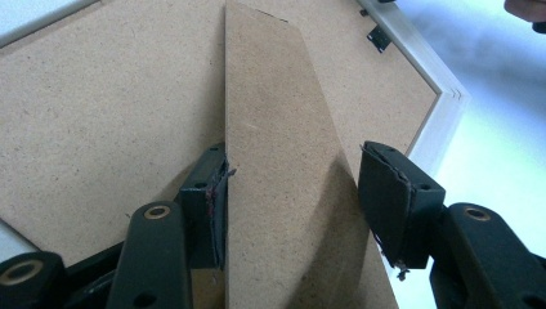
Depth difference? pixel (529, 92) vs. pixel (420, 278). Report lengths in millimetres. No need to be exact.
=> 91
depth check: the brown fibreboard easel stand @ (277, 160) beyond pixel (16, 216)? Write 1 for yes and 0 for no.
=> 0
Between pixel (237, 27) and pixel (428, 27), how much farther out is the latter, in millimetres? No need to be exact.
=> 80
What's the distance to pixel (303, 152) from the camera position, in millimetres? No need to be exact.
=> 105
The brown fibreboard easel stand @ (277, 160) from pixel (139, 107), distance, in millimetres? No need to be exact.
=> 98
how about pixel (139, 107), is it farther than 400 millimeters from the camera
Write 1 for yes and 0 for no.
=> 0
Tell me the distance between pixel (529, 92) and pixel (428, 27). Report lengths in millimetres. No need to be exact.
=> 103
